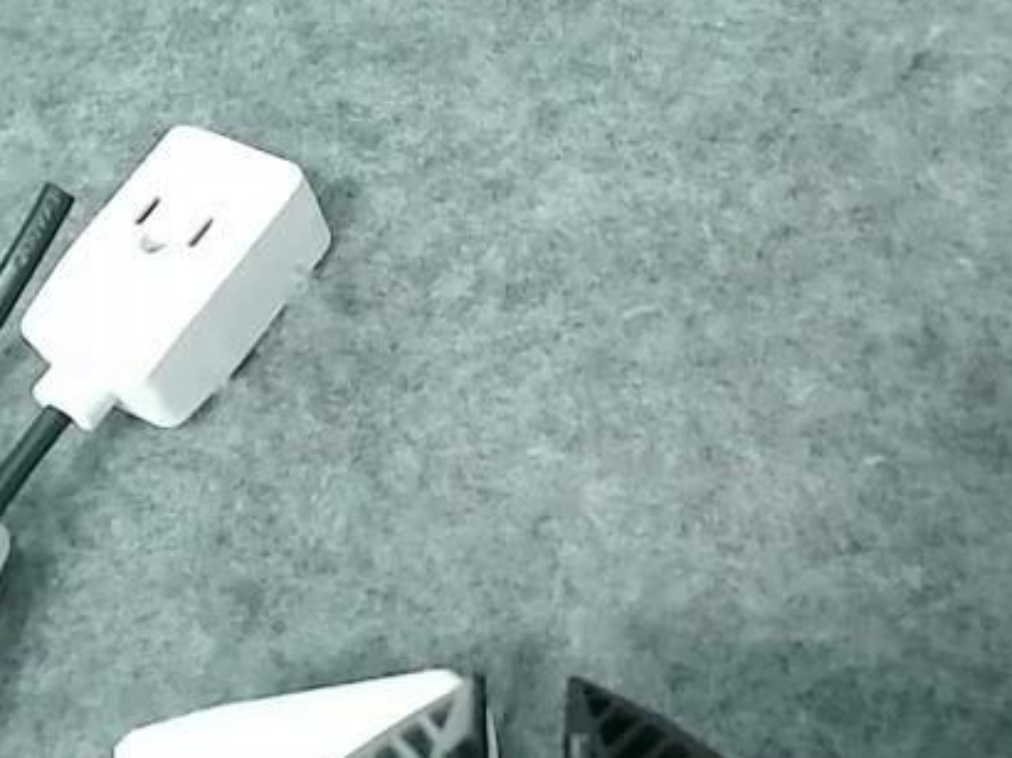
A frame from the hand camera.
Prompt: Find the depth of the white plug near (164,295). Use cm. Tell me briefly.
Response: Looks like 18.7 cm.

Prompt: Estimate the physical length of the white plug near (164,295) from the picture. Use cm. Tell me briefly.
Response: Approximately 5.6 cm.

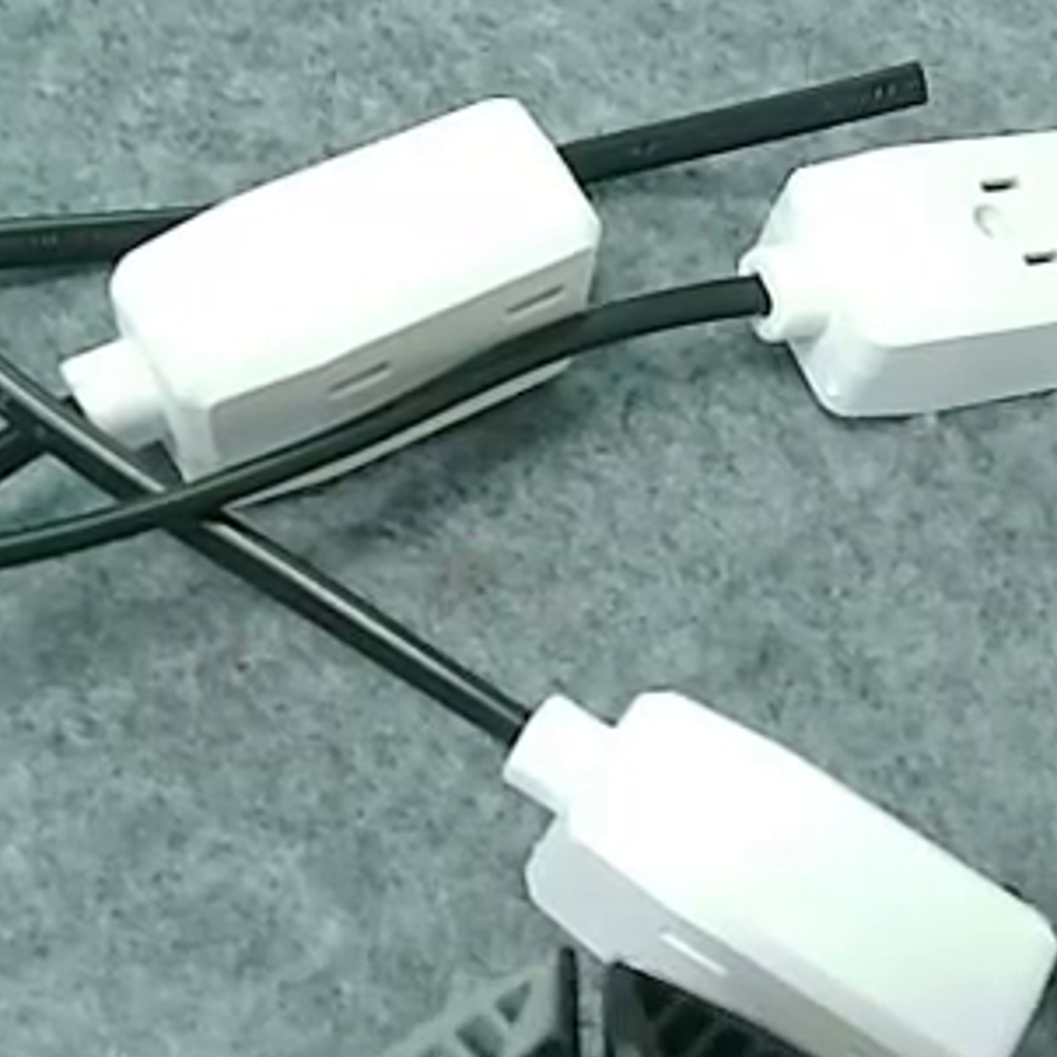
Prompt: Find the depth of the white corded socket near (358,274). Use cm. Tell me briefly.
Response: Looks like 16.3 cm.

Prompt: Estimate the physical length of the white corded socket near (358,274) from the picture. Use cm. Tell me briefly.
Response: Approximately 5.7 cm.

